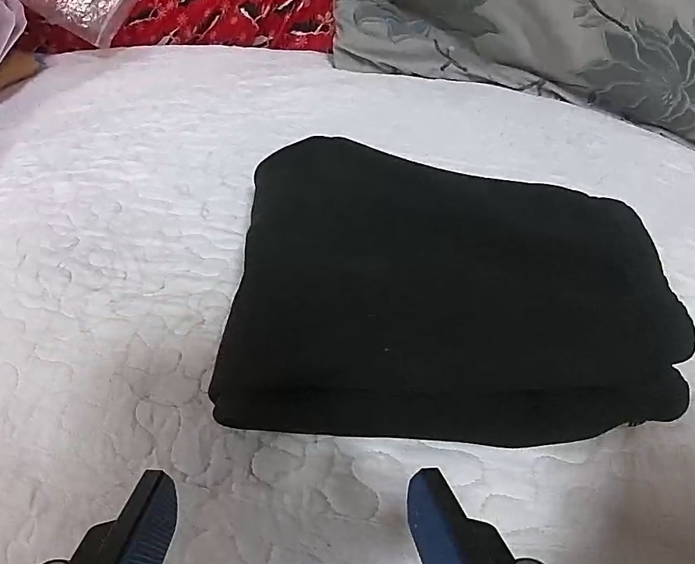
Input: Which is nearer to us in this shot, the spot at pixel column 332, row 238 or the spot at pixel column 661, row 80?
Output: the spot at pixel column 332, row 238
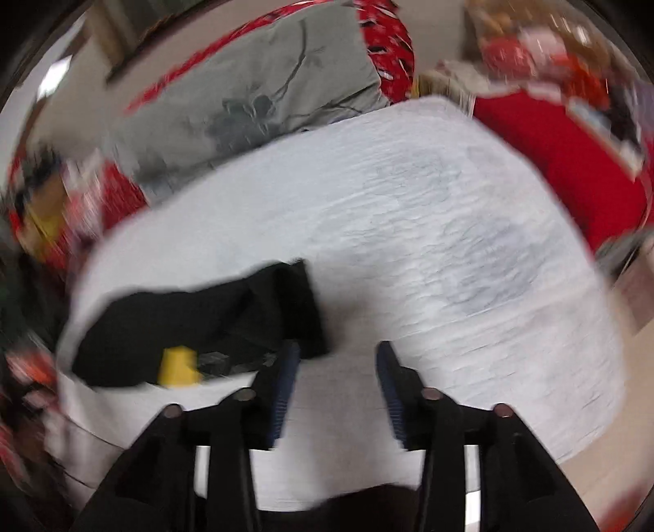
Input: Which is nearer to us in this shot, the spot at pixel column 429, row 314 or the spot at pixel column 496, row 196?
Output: the spot at pixel column 429, row 314
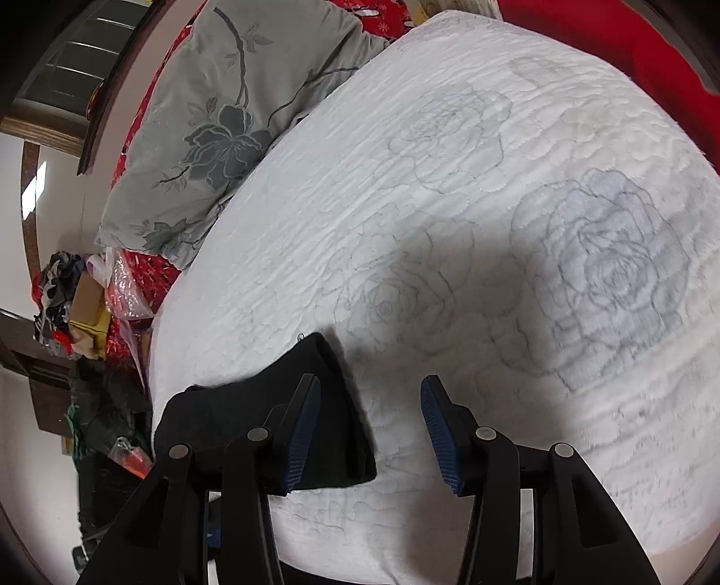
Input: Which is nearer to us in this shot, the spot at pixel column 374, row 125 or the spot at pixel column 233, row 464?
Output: the spot at pixel column 233, row 464
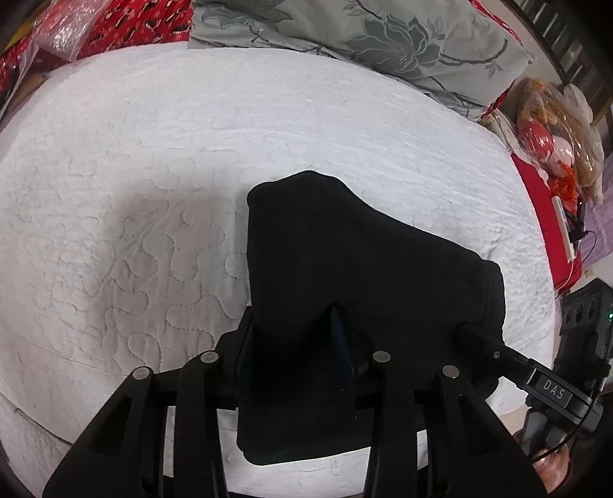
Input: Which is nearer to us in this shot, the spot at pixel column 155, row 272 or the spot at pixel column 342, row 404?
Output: the spot at pixel column 342, row 404
